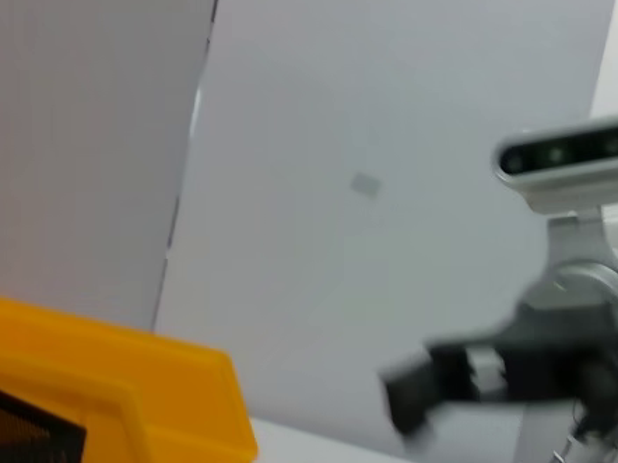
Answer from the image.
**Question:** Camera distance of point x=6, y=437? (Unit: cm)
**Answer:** Roughly 41.5cm from the viewpoint.

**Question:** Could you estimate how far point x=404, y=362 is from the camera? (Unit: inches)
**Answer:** It's 34.2in away.

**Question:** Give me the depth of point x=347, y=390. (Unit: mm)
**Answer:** 880mm, roughly.

